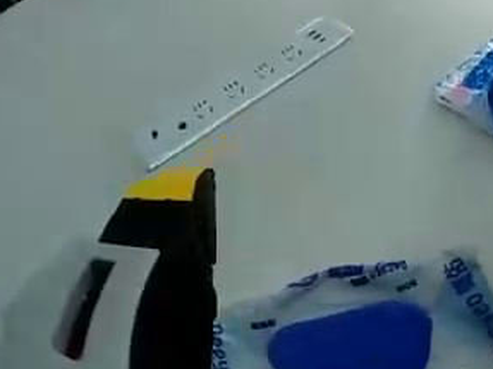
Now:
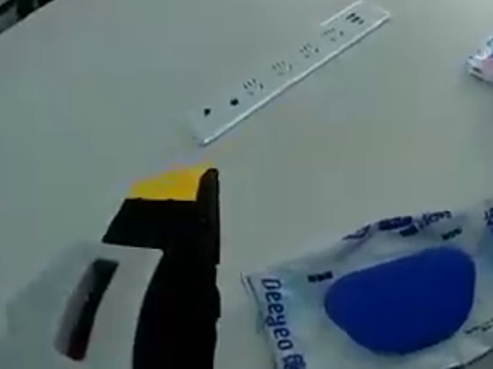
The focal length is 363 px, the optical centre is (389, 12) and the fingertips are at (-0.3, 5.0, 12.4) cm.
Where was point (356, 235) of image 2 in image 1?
[301, 283]
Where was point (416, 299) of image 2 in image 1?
[365, 354]
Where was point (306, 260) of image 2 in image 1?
[249, 306]
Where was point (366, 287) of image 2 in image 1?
[312, 338]
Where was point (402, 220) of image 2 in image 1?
[353, 269]
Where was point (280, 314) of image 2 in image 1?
[222, 360]
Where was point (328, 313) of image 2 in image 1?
[272, 362]
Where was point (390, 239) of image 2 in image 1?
[340, 288]
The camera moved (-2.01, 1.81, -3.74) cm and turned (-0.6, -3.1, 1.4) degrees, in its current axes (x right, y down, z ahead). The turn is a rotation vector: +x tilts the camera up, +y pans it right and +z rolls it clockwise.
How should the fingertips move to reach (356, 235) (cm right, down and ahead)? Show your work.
Same point in image 1: (301, 283)
Lens distortion: too large to triangulate
Depth ≈ 23.6 cm
Right of the camera ≈ -2.5 cm
Down from the camera ≈ 16.9 cm
Offset = (right, down, depth) - fingertips = (-2.5, 16.9, 23.6) - (-0.3, 5.0, 12.4) = (-2.2, 11.9, 11.2) cm
Is that point where the fingertips would close? no
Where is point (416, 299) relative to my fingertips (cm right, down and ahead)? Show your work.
Same point in image 1: (365, 354)
Lens distortion: too large to triangulate
Depth ≈ 19.2 cm
Right of the camera ≈ 1.9 cm
Down from the camera ≈ 19.8 cm
Offset = (right, down, depth) - fingertips = (1.9, 19.8, 19.2) - (-0.3, 5.0, 12.4) = (2.2, 14.8, 6.8) cm
Is that point where the fingertips would close? no
